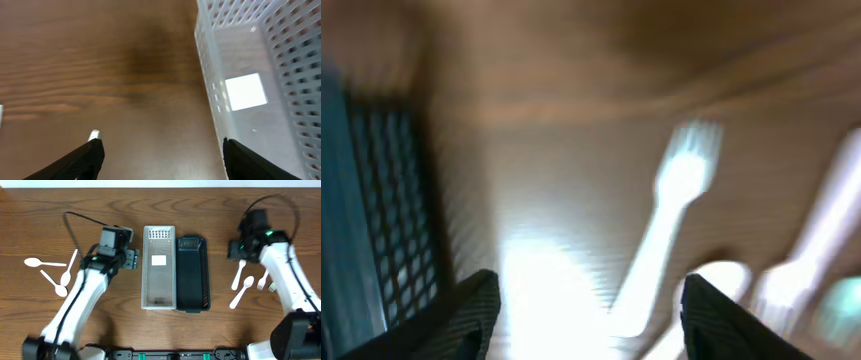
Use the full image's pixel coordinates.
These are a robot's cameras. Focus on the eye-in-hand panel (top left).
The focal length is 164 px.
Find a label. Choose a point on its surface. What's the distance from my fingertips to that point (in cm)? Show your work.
Where the fingertips would meet: at (159, 147), depth: about 9.5 cm
Label: at (245, 92), depth: about 23.5 cm
Ahead = object depth - fingertip depth = 23.5 - 9.5 = 14.0 cm
Right of the fingertips: about 12.2 cm
Down from the fingertips: about -3.1 cm
Total distance = sqrt(ahead^2 + right^2 + down^2) = sqrt(14.0^2 + 12.2^2 + (-3.1)^2) = 18.8 cm
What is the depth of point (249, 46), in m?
0.24
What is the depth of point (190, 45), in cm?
24.8
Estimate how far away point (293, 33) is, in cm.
19.7
